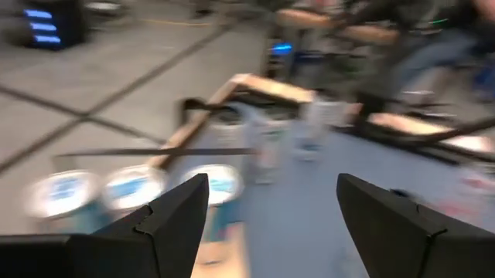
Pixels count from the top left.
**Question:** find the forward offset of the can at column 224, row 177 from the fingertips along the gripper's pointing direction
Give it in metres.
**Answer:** 0.141 m along the approach axis.

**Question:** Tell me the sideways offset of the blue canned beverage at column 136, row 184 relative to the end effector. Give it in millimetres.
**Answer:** Just about 122 mm left.

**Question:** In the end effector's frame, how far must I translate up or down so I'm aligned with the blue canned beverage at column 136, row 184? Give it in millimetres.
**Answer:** It's 68 mm down.

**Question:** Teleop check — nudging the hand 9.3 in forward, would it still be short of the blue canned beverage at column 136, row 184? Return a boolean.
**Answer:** False

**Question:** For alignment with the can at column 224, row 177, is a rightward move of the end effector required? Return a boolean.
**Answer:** False

